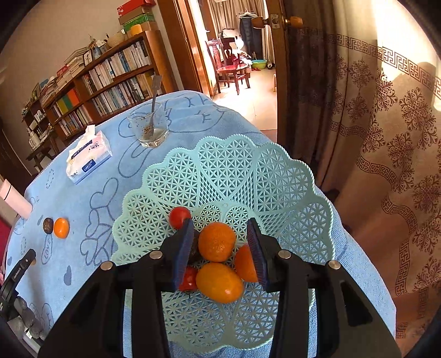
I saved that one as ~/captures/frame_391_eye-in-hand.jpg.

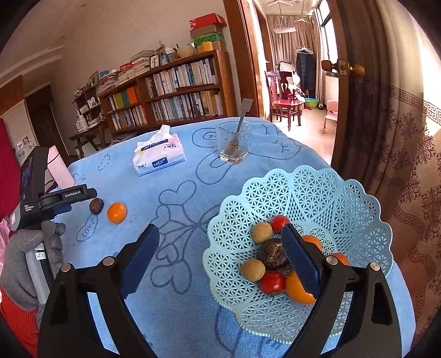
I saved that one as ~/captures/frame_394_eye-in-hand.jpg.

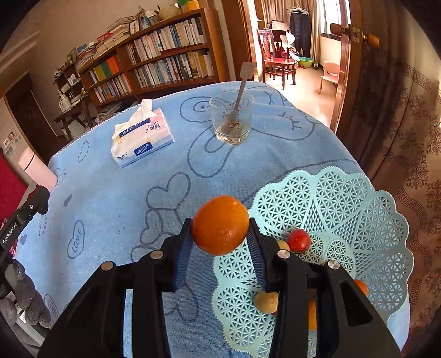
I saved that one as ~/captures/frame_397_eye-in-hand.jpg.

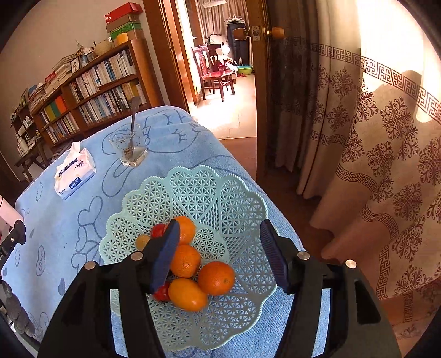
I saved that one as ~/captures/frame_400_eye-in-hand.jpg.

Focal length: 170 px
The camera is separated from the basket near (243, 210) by 189 mm.
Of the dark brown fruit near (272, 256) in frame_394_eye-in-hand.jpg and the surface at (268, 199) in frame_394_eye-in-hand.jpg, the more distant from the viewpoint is the surface at (268, 199) in frame_394_eye-in-hand.jpg.
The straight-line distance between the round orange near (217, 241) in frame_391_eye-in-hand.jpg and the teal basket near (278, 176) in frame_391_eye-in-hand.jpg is 89 mm.
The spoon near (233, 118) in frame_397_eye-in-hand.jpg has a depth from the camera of 249 mm.
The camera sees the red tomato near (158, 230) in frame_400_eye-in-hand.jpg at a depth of 204 mm.
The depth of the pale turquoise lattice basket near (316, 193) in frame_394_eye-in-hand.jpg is 211 mm.
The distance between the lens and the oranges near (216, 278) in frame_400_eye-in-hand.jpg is 145 mm.
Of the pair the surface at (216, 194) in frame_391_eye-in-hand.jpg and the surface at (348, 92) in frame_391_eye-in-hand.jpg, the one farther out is the surface at (348, 92) in frame_391_eye-in-hand.jpg.
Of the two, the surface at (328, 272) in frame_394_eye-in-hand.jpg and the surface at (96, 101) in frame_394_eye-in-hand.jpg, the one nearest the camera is the surface at (328, 272) in frame_394_eye-in-hand.jpg.
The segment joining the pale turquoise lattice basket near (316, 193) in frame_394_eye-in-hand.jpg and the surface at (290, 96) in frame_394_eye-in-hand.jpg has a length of 3055 mm.
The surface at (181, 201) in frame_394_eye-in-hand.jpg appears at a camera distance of 294 mm.
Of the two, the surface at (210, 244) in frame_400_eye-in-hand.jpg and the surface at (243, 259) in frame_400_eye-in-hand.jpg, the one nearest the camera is the surface at (243, 259) in frame_400_eye-in-hand.jpg.
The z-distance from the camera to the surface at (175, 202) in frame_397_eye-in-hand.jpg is 237 mm.
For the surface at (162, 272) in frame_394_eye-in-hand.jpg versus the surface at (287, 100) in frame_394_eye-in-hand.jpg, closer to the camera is the surface at (162, 272) in frame_394_eye-in-hand.jpg.
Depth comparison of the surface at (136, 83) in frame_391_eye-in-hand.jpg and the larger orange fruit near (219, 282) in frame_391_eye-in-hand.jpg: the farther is the surface at (136, 83) in frame_391_eye-in-hand.jpg.
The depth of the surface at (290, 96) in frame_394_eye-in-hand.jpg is 2593 mm.
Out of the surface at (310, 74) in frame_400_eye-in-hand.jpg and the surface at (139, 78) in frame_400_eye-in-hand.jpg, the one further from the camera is the surface at (139, 78) in frame_400_eye-in-hand.jpg.
